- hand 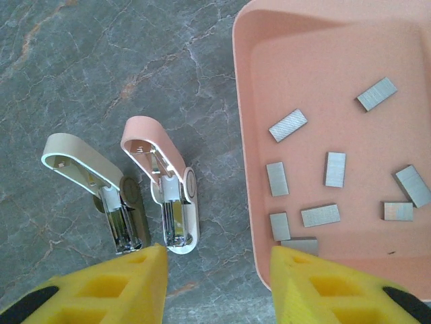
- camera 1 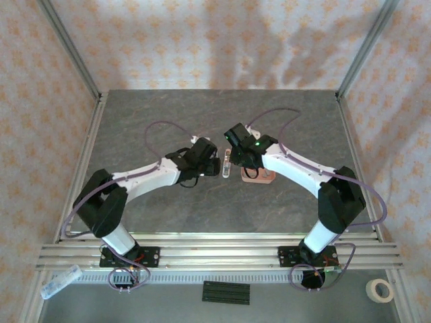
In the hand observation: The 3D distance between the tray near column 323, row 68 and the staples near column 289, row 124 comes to 48 mm.
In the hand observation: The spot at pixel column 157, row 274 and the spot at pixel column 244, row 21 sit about 152 mm from each other.
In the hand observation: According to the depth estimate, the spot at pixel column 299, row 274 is 69 mm from the camera.
